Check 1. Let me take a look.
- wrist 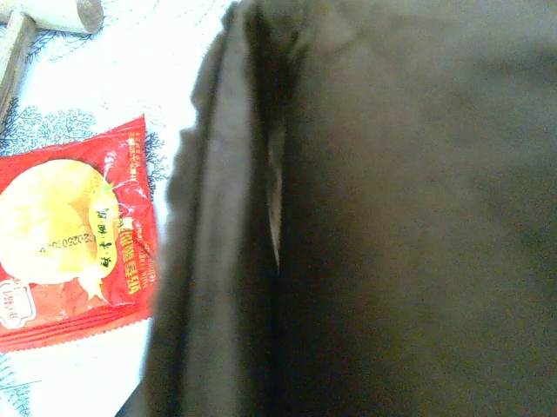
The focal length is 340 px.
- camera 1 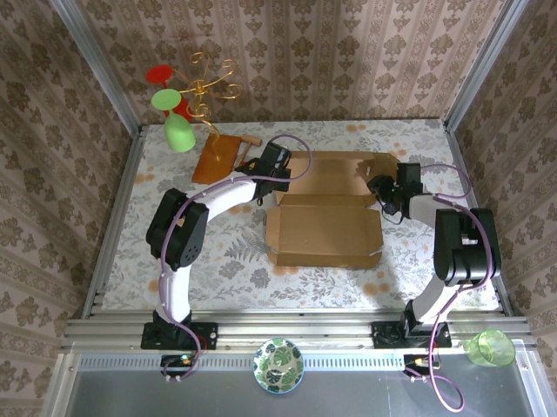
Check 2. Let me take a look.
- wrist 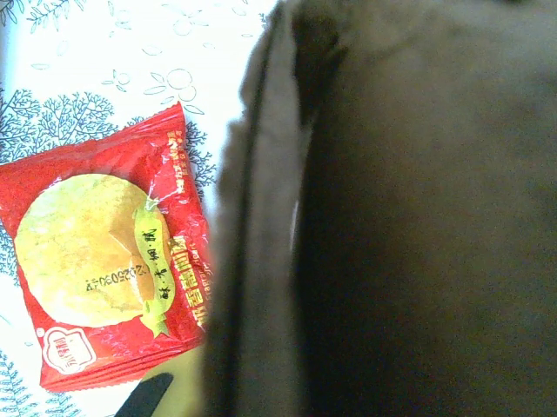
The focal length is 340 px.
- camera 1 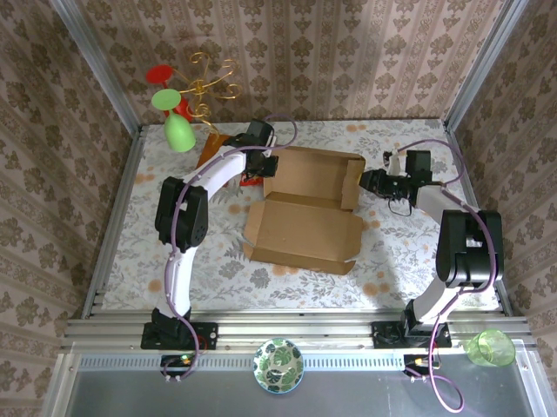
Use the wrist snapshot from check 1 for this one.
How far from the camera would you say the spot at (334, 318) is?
6.2 inches
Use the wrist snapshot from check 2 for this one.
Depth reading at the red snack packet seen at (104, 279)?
5.3 inches
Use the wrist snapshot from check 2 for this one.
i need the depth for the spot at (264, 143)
6.2 inches
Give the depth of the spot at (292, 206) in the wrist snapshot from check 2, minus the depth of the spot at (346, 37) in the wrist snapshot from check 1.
-1.4 inches
